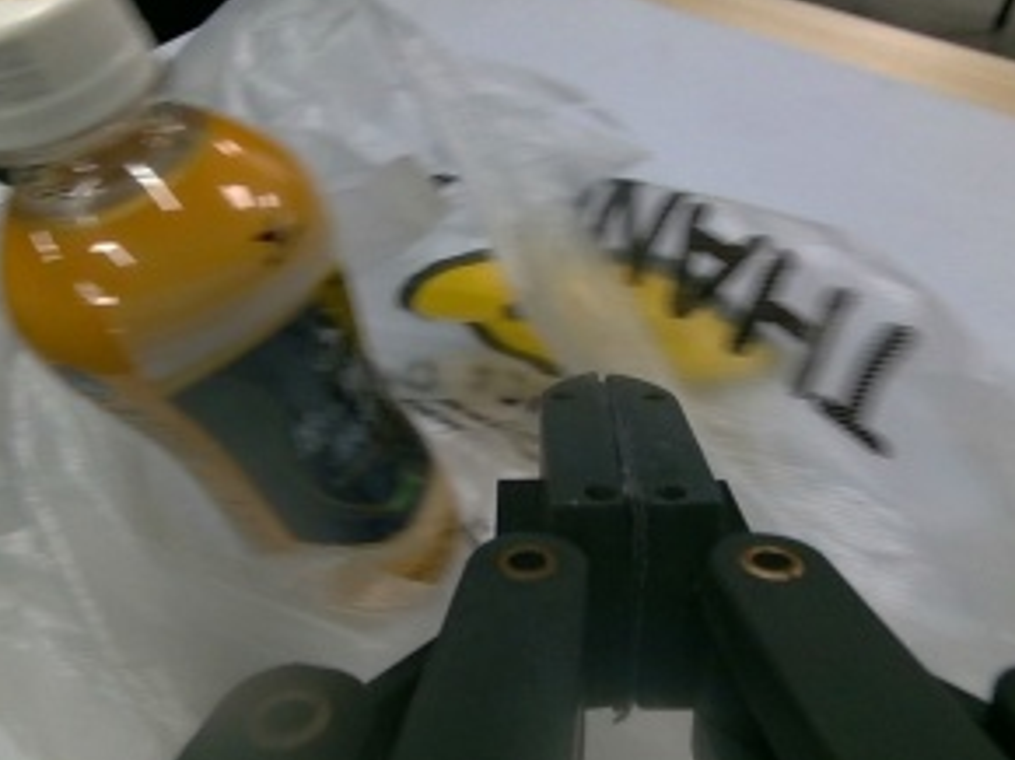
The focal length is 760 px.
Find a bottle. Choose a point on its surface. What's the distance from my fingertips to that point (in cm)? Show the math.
Where the fingertips would meet: pixel (594, 436), depth: about 11.2 cm
Bottle: pixel (173, 288), depth: about 11.5 cm
Forward = object depth - fingertip depth = 11.5 - 11.2 = 0.3 cm
Right of the fingertips: about -6.4 cm
Down from the fingertips: about -2.2 cm
Total distance = sqrt(forward^2 + right^2 + down^2) = sqrt(0.3^2 + (-6.4)^2 + (-2.2)^2) = 6.8 cm
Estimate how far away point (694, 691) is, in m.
0.078
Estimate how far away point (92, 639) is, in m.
0.211
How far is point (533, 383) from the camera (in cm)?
24.4
